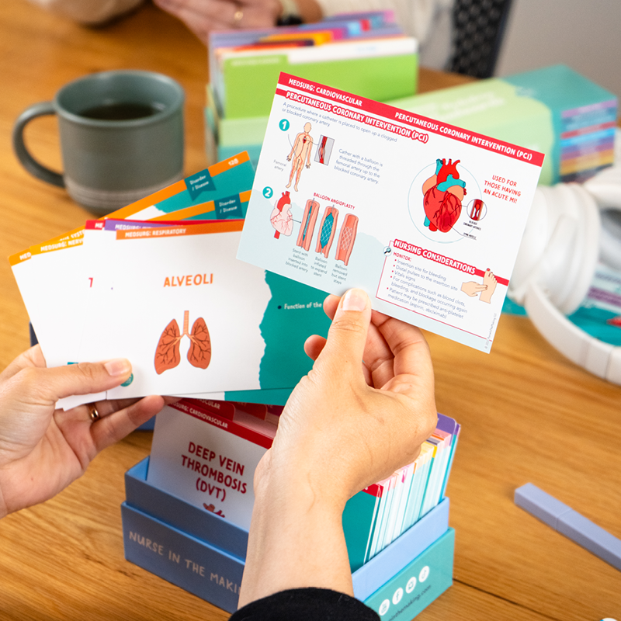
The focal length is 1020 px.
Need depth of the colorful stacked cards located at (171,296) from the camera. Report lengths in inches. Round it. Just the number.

21

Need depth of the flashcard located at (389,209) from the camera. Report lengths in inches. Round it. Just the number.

20

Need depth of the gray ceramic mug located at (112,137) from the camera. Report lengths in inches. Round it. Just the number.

28

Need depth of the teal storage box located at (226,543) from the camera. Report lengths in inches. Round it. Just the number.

21

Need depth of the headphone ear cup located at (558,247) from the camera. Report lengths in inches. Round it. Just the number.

26

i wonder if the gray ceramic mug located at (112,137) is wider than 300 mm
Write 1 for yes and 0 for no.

0

